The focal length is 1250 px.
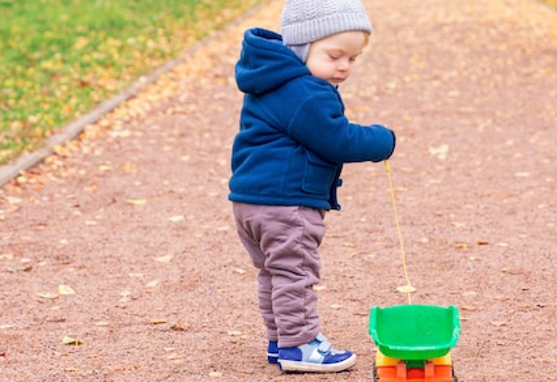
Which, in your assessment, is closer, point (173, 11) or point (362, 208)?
point (362, 208)

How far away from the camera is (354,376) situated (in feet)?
15.6

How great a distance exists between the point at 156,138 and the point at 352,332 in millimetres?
4936

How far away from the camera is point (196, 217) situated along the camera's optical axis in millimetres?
7441

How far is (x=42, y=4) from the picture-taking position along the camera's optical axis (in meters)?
17.8

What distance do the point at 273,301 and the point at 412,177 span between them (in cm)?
384

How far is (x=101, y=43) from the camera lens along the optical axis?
47.5 feet

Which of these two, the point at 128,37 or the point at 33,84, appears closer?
the point at 33,84

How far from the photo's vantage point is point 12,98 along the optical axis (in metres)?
11.1

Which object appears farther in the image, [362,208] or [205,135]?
[205,135]

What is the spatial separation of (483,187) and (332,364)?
3507 millimetres

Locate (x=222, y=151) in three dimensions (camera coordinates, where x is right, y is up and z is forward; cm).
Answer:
(-42, 30, 946)

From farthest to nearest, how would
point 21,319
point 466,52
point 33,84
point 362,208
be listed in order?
point 466,52 → point 33,84 → point 362,208 → point 21,319

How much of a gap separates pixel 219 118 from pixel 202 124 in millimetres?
341

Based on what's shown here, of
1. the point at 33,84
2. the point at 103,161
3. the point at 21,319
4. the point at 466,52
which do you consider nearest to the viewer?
the point at 21,319

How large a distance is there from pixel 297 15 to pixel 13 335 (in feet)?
6.33

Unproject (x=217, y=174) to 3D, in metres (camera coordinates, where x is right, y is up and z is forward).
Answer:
(-0.42, 0.11, 8.66)

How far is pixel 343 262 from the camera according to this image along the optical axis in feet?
21.1

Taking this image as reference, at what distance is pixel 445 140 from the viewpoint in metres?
9.58

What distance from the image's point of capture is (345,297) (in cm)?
580

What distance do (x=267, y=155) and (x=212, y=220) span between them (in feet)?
9.26

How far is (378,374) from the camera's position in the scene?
170 inches

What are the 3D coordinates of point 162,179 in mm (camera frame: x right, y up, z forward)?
(-782, 75, 8500)
